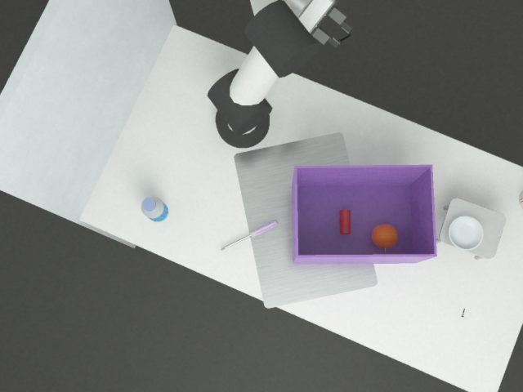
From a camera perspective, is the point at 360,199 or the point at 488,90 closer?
the point at 360,199

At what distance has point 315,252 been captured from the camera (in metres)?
1.635

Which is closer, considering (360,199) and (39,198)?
(39,198)

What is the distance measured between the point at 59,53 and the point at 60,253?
1294mm

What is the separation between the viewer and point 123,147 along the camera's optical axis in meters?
1.691

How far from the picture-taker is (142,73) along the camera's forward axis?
1.666 metres

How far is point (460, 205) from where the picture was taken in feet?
5.103

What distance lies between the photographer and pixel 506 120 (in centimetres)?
240.5

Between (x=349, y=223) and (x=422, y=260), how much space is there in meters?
0.202

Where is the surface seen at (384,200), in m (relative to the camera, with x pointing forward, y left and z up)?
(1.654, -0.306, -0.011)

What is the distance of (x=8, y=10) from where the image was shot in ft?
8.226

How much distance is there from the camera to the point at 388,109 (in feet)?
7.937

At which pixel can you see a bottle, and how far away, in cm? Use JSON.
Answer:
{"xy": [154, 209], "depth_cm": 154.6}

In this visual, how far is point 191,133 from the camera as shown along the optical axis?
5.558 feet

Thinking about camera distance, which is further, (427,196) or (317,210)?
(317,210)

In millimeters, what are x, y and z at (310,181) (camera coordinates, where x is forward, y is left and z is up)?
(1606, -118, 35)

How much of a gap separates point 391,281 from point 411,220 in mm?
160

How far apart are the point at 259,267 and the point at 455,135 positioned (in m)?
1.113

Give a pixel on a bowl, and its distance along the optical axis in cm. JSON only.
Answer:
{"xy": [466, 233], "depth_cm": 154.0}
